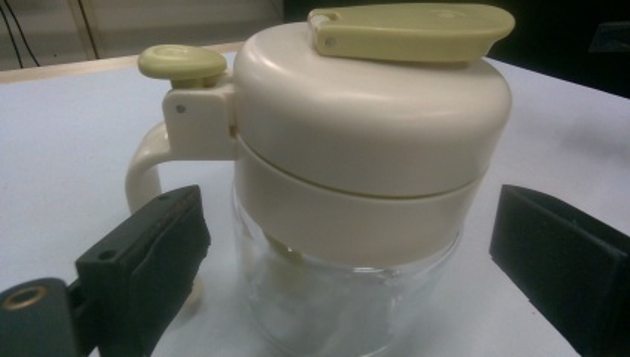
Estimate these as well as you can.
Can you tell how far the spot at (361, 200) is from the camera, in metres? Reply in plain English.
Measured from the camera, the spot at (361, 200) is 0.075 metres away.

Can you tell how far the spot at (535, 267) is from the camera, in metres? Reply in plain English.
Measured from the camera, the spot at (535, 267) is 0.070 metres away.

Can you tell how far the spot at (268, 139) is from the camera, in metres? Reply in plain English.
Measured from the camera, the spot at (268, 139) is 0.077 metres away.

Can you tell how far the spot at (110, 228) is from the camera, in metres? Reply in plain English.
Measured from the camera, the spot at (110, 228) is 0.178 metres away.

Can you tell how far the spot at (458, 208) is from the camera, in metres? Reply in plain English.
Measured from the camera, the spot at (458, 208) is 0.085 metres away.

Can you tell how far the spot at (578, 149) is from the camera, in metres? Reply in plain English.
Measured from the camera, the spot at (578, 149) is 0.312 metres away.

